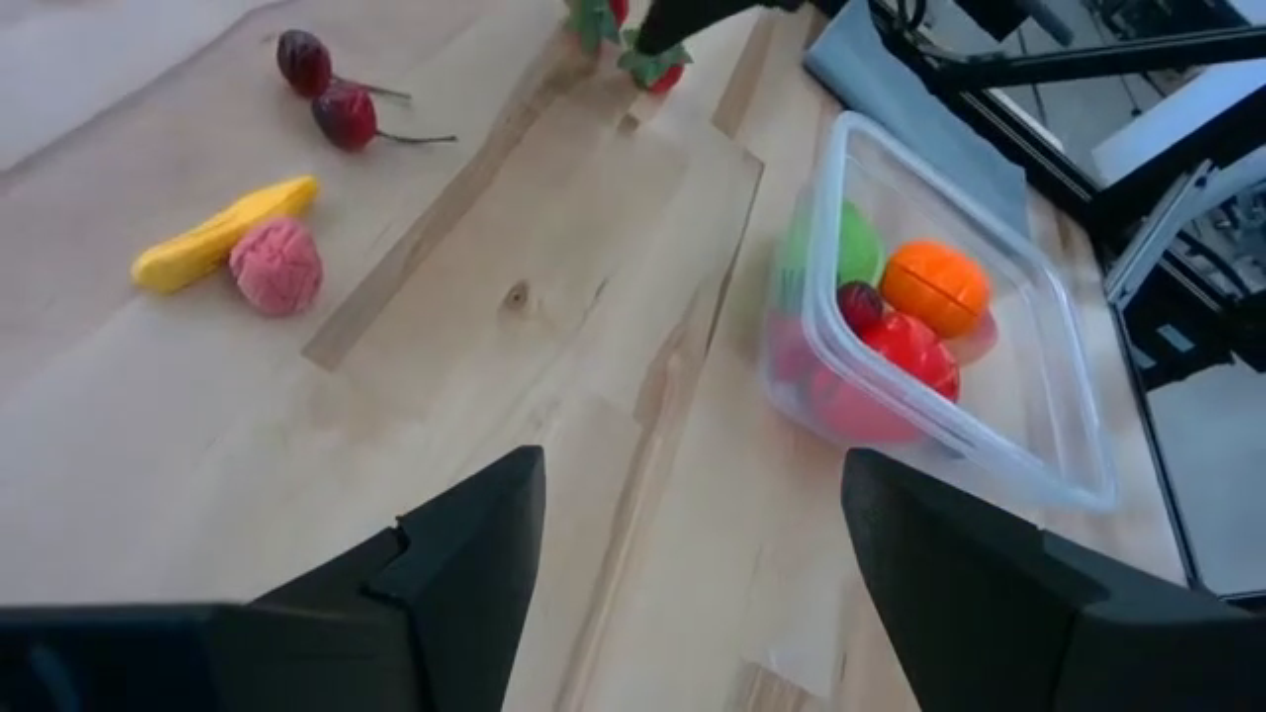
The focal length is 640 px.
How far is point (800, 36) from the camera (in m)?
0.520
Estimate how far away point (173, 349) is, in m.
0.183
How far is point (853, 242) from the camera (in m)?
0.308
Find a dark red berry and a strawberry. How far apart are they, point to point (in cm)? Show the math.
Dark red berry: pixel (305, 66), depth ≈ 23.8 cm
Strawberry: pixel (657, 70), depth ≈ 35.5 cm
Offset in the image plane ≈ 14.5 cm
Depth offset = 35.5 − 23.8 = 11.7 cm
Distance = √(offset in the image plane² + depth offset²) = √(14.5² + 11.7²) = 18.6 cm
